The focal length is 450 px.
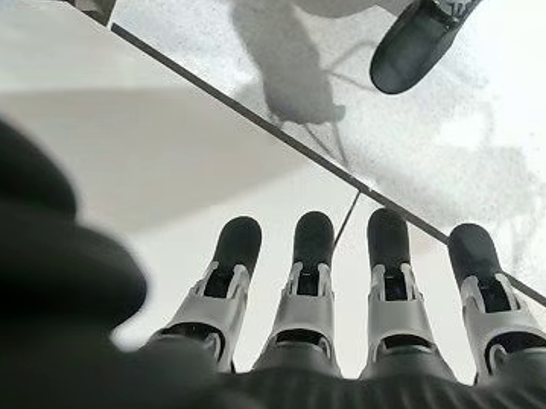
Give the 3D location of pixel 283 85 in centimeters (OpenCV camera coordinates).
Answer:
(1.5, -14.9, 57.9)

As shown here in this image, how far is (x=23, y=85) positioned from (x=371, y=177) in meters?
0.383

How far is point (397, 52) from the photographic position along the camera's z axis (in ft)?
1.604

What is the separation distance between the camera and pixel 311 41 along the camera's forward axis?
1.818ft

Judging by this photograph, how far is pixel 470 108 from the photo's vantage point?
0.519 meters

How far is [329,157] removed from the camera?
1.929 feet

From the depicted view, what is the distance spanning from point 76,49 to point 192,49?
0.165 m

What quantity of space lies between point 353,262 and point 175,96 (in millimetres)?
254

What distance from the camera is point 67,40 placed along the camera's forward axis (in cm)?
47.5

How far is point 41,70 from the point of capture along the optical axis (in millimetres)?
400

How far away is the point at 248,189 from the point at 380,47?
0.241 meters

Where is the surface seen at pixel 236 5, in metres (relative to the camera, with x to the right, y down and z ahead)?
(-0.042, -0.239, 0.567)

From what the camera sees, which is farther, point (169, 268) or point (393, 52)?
point (393, 52)

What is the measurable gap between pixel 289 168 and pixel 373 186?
0.535ft

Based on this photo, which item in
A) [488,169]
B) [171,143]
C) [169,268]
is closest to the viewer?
[169,268]

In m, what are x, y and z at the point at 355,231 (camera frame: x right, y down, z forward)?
(0.077, 0.025, 0.413)

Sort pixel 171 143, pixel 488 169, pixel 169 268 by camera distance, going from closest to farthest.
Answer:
pixel 169 268, pixel 171 143, pixel 488 169

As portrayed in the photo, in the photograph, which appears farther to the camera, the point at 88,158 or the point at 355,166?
the point at 355,166

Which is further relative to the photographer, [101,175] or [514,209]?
[514,209]

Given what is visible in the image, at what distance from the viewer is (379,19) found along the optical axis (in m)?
0.523

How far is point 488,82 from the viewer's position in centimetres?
50.6

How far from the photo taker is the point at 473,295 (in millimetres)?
110

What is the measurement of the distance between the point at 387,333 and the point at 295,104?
0.502m
